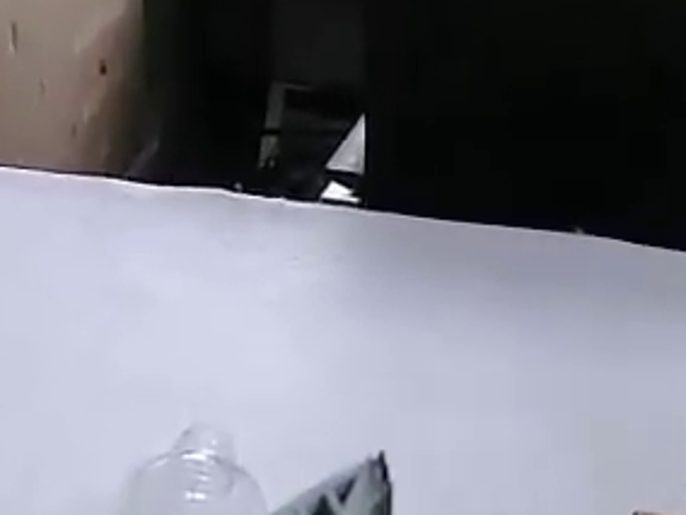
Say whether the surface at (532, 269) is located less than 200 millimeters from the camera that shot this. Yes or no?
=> no
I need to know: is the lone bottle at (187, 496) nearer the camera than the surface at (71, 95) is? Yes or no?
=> yes
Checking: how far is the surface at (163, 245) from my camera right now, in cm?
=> 46.5 centimeters
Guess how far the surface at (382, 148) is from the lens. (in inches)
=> 26.0 inches
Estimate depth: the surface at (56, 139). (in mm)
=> 1195 millimeters
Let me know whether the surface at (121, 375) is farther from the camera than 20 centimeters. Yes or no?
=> yes
